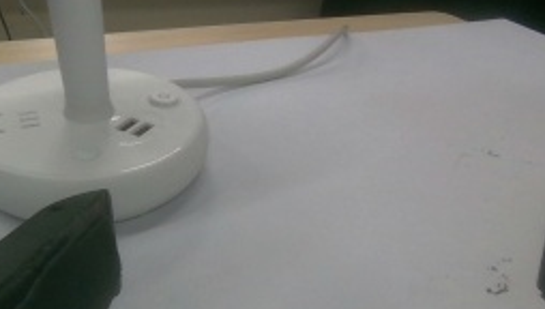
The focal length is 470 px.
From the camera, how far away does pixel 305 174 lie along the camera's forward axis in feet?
0.87

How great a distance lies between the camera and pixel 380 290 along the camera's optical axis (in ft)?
0.65

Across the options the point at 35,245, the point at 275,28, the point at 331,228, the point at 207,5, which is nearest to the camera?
the point at 35,245

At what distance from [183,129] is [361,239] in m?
0.10

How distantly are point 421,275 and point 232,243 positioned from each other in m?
0.09

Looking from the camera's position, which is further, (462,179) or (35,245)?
(462,179)

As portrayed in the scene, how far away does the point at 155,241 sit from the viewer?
8.17 inches

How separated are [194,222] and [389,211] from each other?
10.2cm

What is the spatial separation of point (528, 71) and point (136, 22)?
1.34m

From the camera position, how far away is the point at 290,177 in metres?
0.26

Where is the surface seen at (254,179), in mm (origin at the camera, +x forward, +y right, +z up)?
(255, -10, -14)

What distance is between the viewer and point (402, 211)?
9.73 inches

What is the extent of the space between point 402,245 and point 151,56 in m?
0.25

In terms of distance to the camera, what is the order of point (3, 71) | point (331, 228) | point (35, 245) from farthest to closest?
point (3, 71) → point (331, 228) → point (35, 245)

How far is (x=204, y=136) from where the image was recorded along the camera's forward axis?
0.795ft

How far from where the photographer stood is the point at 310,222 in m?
0.23

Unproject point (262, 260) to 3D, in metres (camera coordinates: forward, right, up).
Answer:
(0.205, -0.004, -0.047)

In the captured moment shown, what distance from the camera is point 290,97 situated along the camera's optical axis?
345mm

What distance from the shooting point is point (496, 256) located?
22.6 cm

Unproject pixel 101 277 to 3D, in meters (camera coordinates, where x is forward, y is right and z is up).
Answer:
(0.081, -0.030, -0.022)

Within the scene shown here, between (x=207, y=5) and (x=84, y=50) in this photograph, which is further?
(x=207, y=5)

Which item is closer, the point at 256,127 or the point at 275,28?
the point at 256,127

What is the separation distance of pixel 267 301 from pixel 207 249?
38 mm
